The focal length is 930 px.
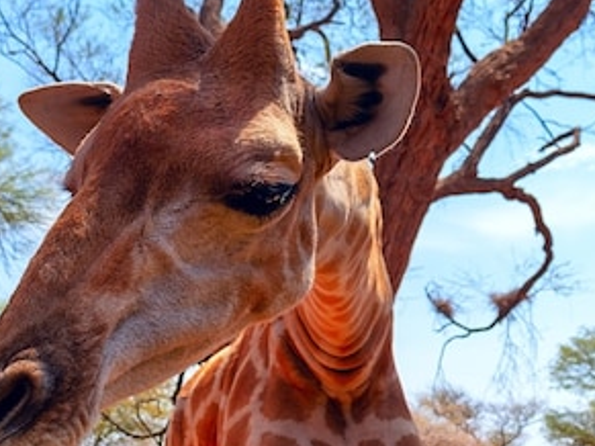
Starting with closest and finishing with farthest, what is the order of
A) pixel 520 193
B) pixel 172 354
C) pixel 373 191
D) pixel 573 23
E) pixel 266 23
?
1. pixel 172 354
2. pixel 266 23
3. pixel 373 191
4. pixel 573 23
5. pixel 520 193

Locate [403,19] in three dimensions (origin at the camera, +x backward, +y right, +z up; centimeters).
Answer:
(-603, 68, 132)

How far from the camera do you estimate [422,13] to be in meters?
5.76

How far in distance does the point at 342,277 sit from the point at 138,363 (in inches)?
42.0

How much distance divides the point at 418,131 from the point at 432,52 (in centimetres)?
50

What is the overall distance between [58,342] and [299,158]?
788mm

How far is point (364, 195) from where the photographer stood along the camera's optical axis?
2787 millimetres

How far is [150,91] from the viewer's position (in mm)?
2021

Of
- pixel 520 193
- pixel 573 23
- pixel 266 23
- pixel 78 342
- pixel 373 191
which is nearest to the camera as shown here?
pixel 78 342

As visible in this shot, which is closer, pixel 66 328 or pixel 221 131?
pixel 66 328

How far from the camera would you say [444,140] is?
5.77 m

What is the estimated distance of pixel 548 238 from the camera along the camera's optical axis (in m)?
8.97

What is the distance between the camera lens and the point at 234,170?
189 cm

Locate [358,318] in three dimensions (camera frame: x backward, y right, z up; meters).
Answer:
(-2.73, 0.18, -0.28)

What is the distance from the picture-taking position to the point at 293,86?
2297mm

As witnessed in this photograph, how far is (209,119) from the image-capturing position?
1966 millimetres

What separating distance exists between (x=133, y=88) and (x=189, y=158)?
0.41m

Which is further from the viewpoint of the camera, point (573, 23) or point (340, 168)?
point (573, 23)

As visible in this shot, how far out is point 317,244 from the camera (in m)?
2.51

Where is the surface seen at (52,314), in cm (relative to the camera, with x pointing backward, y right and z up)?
(-154, -41, -15)

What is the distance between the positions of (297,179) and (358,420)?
0.98 meters

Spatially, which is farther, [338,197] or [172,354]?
[338,197]

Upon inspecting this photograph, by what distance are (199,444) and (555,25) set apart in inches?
167
